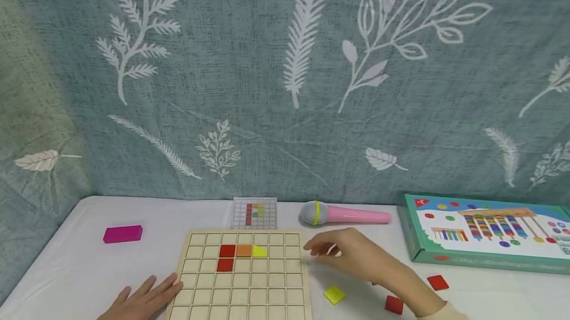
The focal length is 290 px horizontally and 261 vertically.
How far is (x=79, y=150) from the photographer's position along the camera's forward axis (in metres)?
0.539

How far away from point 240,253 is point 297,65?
0.354m

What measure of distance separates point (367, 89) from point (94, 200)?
0.569m

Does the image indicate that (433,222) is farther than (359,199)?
No

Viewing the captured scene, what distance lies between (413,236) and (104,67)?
1.884 feet

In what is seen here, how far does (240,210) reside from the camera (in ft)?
1.935

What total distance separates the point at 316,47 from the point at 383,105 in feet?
0.479

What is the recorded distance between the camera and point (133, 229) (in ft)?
1.740

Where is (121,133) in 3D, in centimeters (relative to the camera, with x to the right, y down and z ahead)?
(-27.8, -4.9, 50.1)

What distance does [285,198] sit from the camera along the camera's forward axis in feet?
2.070

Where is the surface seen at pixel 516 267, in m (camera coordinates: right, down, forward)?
(0.401, 0.208, 0.502)

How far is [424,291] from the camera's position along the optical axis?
14.06 inches

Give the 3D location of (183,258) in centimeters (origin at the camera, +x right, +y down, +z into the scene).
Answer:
(-17.6, 18.9, 49.3)

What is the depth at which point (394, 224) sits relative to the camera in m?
0.586

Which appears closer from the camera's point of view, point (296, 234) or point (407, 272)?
point (407, 272)

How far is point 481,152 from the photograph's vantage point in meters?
0.547

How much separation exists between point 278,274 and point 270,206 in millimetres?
166

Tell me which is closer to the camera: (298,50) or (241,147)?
(298,50)

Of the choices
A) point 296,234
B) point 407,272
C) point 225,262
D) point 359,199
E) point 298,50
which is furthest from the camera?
point 359,199

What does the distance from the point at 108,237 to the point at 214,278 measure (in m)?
0.214

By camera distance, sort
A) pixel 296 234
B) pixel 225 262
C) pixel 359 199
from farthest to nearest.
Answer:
pixel 359 199, pixel 296 234, pixel 225 262

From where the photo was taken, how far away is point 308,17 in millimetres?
392

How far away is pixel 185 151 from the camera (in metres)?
0.518
